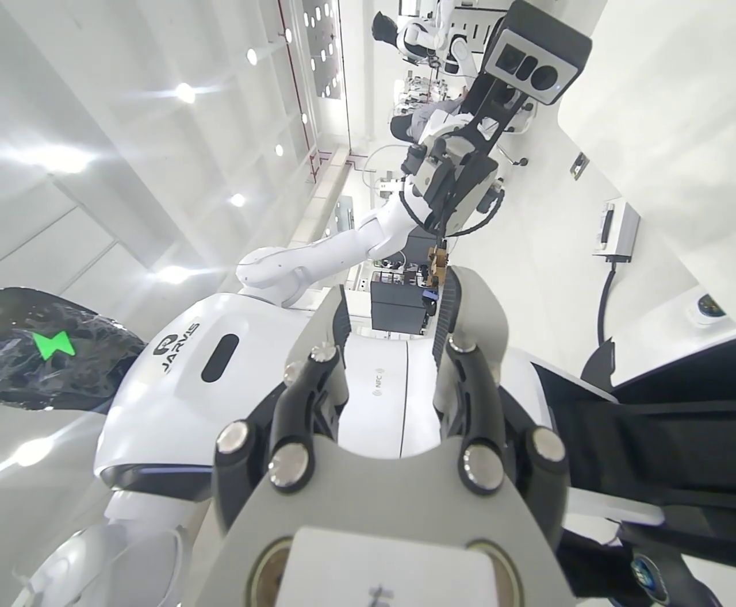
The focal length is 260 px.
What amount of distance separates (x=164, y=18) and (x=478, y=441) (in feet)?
18.738

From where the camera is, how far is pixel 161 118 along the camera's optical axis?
3555mm

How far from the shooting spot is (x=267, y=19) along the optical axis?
188.95 inches

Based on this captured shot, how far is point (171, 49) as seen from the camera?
11.504 feet

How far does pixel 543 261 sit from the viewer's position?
1.648 m

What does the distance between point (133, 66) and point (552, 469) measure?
5257 millimetres

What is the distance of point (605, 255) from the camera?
3.649 ft

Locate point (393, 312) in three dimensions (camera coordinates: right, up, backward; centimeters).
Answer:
(5.3, -59.9, -525.1)

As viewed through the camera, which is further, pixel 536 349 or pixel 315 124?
pixel 315 124

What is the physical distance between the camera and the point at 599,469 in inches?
20.53

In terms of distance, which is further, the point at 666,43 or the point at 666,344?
the point at 666,344

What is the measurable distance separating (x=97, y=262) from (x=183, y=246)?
1.024m

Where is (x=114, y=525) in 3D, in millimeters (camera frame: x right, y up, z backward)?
(-326, -286, -299)

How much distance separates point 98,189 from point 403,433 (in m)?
4.703

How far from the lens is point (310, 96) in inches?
243.99

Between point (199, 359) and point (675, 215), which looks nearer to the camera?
point (675, 215)

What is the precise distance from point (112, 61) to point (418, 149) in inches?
195.74

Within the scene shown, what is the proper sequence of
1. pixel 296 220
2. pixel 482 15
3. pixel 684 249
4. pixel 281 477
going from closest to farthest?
pixel 281 477
pixel 684 249
pixel 482 15
pixel 296 220

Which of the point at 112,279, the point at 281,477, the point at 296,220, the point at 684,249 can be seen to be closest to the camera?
the point at 281,477

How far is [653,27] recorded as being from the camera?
318mm

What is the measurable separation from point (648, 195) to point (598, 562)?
826 millimetres

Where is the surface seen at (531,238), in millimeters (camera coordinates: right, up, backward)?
(1017, 328, -1843)

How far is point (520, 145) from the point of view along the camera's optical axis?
2.213 meters
